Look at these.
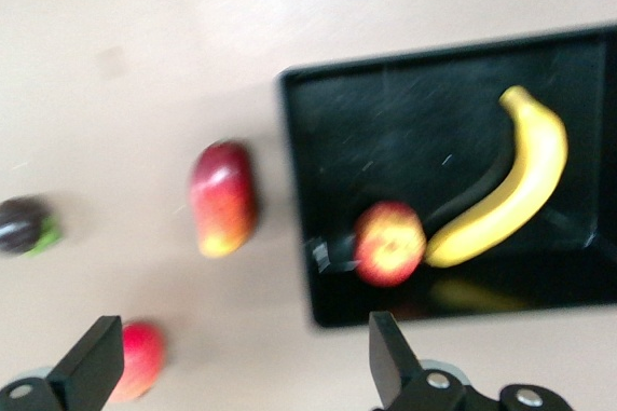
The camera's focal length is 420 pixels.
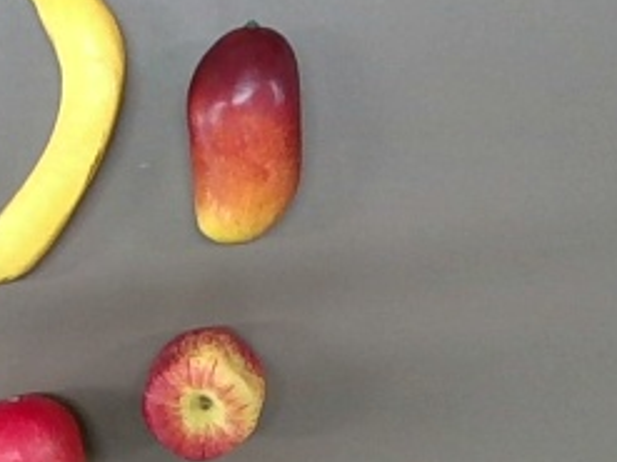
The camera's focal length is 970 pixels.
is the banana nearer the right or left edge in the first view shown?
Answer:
right
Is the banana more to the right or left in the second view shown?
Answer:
left
